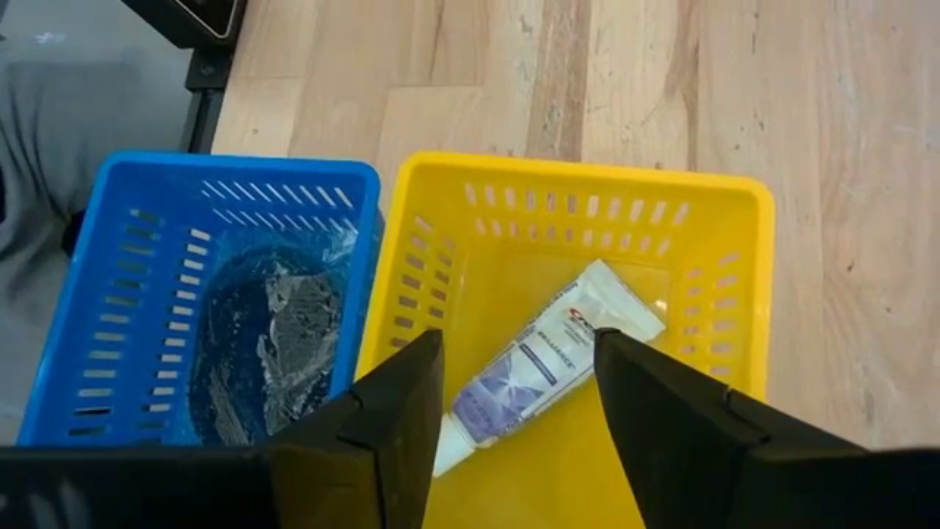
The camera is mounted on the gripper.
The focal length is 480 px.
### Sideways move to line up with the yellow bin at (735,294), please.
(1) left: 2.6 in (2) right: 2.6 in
(2) right: 2.6 in

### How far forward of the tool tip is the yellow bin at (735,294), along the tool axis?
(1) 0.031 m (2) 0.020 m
(1) 0.031 m

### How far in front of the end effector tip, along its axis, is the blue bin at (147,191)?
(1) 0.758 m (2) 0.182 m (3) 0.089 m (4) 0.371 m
(3) 0.089 m

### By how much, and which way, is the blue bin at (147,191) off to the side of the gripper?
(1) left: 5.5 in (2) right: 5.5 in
(1) left: 5.5 in

